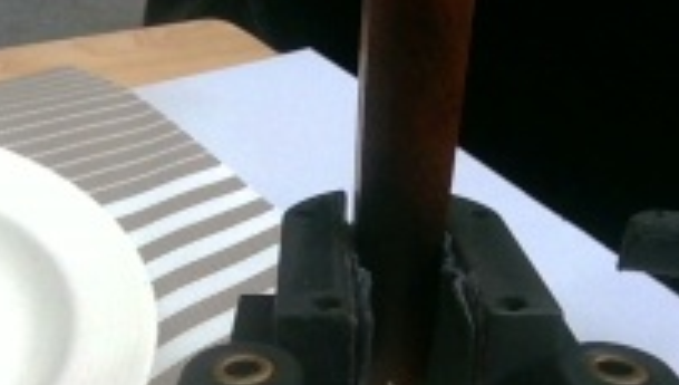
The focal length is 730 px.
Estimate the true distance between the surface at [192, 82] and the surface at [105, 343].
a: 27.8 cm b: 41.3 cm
a

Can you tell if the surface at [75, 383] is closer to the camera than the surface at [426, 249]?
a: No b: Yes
a

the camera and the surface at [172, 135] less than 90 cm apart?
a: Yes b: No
a

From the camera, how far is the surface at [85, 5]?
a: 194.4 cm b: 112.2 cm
a

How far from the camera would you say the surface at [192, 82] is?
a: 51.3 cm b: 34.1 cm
a

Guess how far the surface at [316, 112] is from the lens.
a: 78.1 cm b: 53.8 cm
b

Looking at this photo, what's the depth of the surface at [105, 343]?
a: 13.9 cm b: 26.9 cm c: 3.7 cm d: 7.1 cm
b

